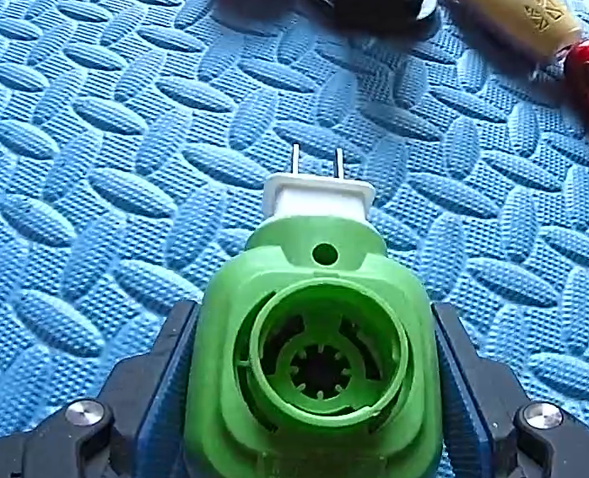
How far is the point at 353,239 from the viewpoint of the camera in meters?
0.107

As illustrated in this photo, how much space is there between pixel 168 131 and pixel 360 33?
9.2 centimetres

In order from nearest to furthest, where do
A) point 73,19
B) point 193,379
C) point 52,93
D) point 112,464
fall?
point 112,464 < point 193,379 < point 52,93 < point 73,19

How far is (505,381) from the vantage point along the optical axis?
0.086 meters

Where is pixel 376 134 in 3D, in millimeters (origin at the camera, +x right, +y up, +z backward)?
(28, 35, -171)

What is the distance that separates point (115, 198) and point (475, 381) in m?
0.113

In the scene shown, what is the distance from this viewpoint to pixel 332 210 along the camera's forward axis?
0.401ft

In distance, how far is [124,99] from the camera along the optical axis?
0.562ft

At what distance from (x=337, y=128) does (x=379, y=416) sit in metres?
0.113

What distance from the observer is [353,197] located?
12.4cm

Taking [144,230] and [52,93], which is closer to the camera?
[144,230]

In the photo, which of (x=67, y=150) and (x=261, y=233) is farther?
(x=67, y=150)

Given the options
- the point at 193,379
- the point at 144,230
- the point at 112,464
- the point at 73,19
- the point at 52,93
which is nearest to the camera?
the point at 112,464

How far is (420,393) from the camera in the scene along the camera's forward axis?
8.9 centimetres

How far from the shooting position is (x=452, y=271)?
14.6cm

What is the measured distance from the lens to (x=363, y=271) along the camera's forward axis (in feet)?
0.334

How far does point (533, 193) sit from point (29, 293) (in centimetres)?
16.2

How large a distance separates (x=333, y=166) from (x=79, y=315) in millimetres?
89

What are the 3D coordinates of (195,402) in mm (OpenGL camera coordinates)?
(-18, -30, -90)

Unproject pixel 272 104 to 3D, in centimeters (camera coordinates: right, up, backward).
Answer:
(-0.8, 4.6, -17.5)

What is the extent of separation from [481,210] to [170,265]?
0.096m

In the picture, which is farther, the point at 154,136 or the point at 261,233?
the point at 154,136

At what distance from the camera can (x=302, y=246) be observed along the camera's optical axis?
10.4 centimetres
